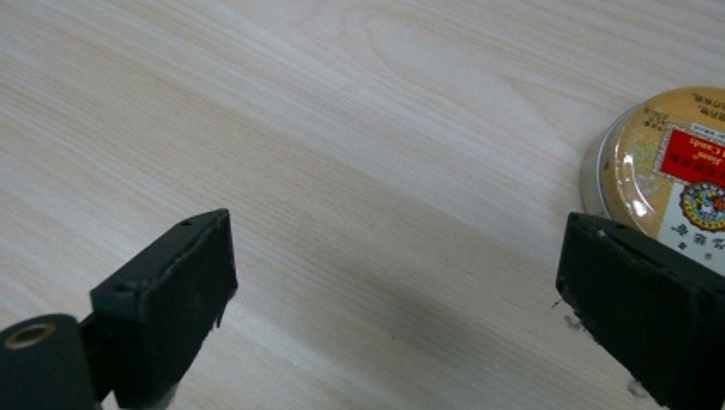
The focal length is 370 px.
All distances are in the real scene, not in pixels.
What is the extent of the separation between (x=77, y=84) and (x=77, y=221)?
0.224 ft

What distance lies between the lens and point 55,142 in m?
0.170

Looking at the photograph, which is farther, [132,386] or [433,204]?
[433,204]

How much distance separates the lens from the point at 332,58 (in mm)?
174

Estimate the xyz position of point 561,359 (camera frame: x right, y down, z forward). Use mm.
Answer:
(75, 59, 139)

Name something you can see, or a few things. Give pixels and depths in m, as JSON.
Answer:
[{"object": "red label", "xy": [667, 163], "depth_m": 0.131}]

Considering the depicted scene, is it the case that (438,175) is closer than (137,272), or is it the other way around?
(137,272)

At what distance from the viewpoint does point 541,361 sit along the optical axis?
140 millimetres

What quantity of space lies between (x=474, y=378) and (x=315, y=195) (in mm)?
95

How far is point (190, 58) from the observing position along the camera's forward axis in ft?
0.581

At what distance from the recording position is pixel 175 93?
0.173 meters

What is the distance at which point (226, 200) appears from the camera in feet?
0.524

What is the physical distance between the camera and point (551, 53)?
17.0 cm

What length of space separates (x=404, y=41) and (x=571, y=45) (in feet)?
0.253

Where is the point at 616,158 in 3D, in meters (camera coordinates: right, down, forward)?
(0.092, -0.017, 0.133)

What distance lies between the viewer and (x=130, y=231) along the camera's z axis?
0.521 ft

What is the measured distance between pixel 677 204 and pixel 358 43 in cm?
14.3

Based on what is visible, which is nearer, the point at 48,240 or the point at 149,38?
the point at 48,240
